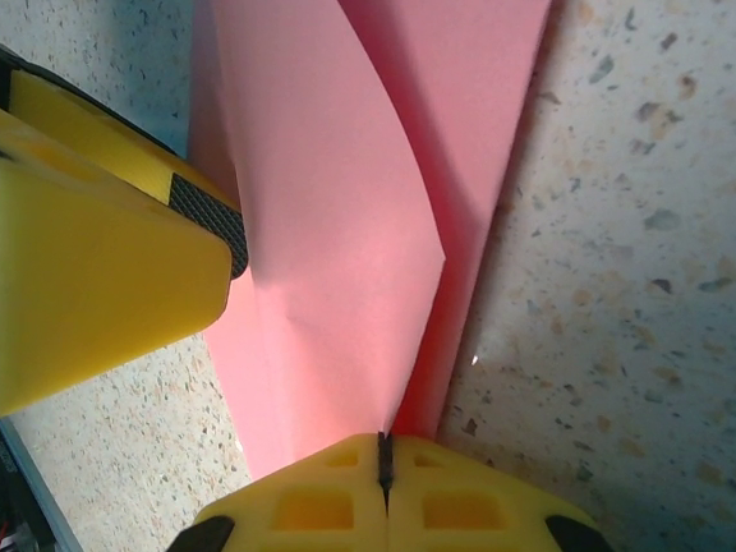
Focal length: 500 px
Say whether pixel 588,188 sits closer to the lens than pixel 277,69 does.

Yep.

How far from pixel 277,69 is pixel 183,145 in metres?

0.05 m.

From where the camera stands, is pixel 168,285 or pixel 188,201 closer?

Pixel 168,285.

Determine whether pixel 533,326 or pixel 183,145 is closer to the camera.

Pixel 533,326.

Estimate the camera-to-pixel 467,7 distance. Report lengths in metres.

0.07 m.

